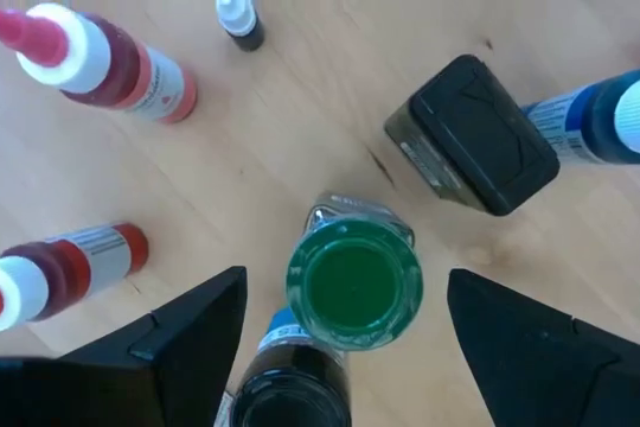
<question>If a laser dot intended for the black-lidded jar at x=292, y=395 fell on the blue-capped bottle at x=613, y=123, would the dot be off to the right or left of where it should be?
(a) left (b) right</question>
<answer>b</answer>
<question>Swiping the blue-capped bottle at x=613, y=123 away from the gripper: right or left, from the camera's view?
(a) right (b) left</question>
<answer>a</answer>
